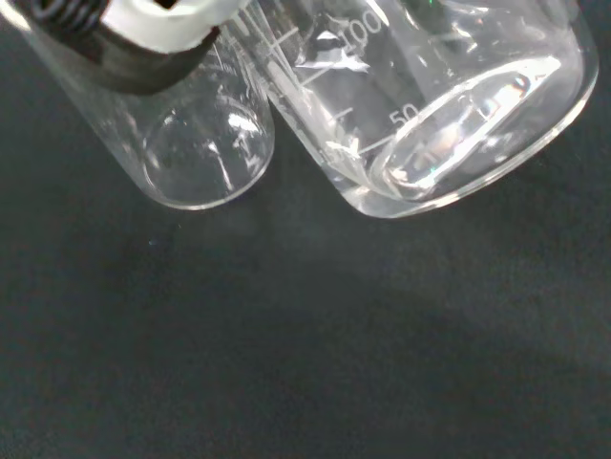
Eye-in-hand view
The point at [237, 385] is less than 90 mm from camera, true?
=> No.
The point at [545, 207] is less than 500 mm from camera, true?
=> Yes.
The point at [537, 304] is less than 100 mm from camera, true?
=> No.
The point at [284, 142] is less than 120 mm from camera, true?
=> No.
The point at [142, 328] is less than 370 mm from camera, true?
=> Yes.
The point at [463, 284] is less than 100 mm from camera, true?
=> No.
